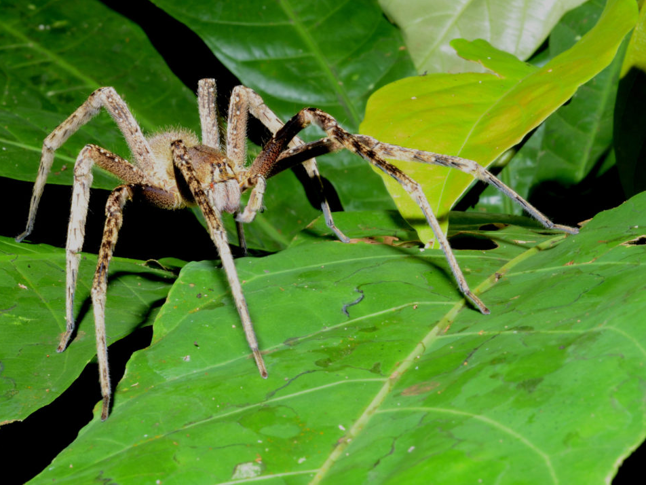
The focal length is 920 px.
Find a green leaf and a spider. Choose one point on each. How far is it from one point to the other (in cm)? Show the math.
Green leaf: at (484, 108), depth ≈ 17.3 cm
Spider: at (214, 185), depth ≈ 21.2 cm
Offset across the image ≈ 5.7 cm
Depth offset = 21.2 − 17.3 = 3.9 cm
Straight-line distance = √(offset across the image² + depth offset²) = √(5.7² + 3.9²) = 6.9 cm
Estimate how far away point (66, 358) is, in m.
0.160
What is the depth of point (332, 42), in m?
0.239
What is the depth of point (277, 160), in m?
0.211
